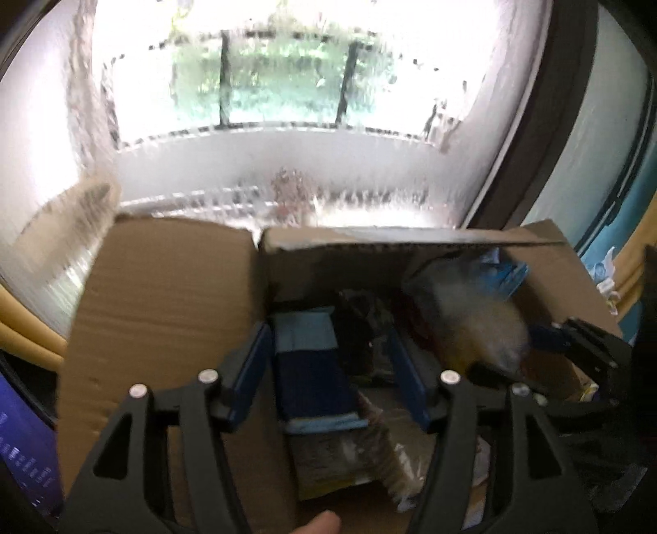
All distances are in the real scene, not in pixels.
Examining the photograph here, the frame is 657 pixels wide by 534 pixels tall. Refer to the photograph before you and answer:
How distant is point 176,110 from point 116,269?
0.403 ft

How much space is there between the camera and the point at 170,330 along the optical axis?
11.0 cm

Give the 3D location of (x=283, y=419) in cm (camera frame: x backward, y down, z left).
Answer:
(-14.1, 10.0, 2.8)

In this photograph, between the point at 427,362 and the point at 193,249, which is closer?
the point at 427,362

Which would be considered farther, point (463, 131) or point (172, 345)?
point (463, 131)

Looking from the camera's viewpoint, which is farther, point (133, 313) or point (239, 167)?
point (239, 167)

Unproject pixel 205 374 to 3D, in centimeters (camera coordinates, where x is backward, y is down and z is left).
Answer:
(-7.4, 3.7, 4.2)

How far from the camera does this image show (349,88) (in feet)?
0.525

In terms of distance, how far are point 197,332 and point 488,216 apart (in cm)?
36.2

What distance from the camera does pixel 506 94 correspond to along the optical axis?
17.8 centimetres

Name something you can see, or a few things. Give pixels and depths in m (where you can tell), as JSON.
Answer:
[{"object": "lit tablet screen", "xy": [25, 452]}, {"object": "open cardboard box", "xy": [164, 312], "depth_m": 0.115}]

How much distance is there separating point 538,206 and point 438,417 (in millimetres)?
393

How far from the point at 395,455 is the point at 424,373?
9.9cm

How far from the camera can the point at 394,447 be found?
13.2 centimetres

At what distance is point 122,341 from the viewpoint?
92mm

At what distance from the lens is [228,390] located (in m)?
0.070

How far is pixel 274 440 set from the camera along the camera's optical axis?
111 millimetres

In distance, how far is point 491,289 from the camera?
0.199 metres
